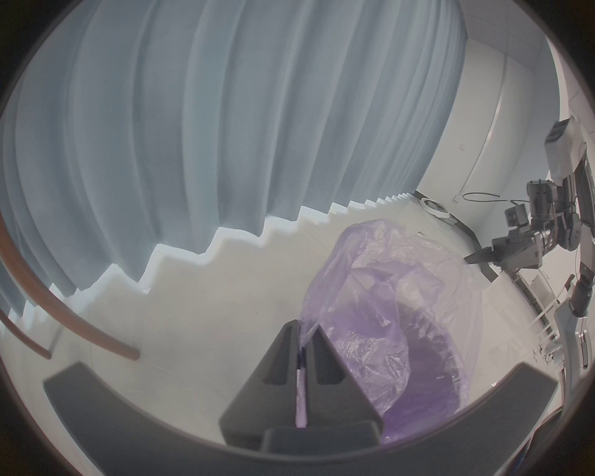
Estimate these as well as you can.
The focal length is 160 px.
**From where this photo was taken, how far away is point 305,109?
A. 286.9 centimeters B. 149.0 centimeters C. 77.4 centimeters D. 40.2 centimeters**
D

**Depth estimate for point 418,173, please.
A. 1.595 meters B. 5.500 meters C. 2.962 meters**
A

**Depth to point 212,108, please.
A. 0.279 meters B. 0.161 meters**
A

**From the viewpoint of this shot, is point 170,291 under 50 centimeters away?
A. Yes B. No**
A

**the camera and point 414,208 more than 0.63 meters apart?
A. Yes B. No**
A

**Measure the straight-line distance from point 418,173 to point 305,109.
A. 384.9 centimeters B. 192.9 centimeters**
B

